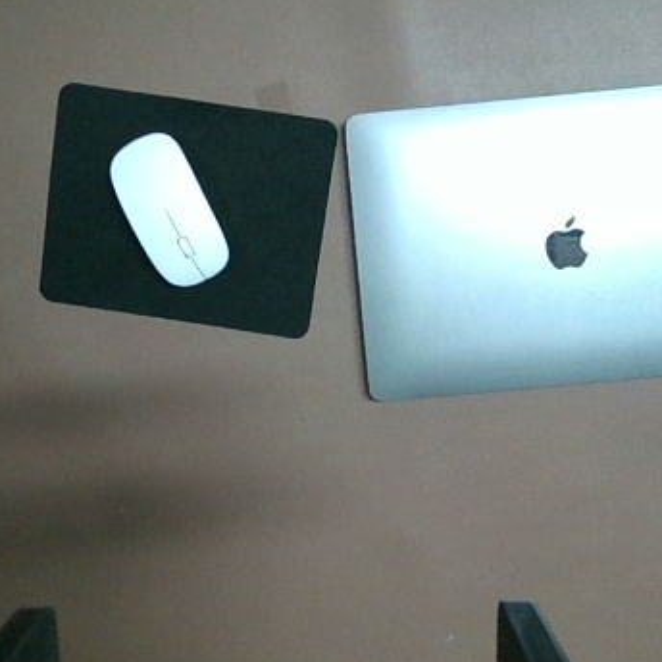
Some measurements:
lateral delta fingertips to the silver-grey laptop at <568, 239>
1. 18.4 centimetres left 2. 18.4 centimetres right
2.
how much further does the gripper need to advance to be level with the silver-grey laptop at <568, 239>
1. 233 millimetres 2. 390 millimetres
2.
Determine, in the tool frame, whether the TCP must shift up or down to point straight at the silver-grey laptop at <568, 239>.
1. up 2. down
1.
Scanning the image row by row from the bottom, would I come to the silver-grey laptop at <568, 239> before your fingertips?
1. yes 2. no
2.
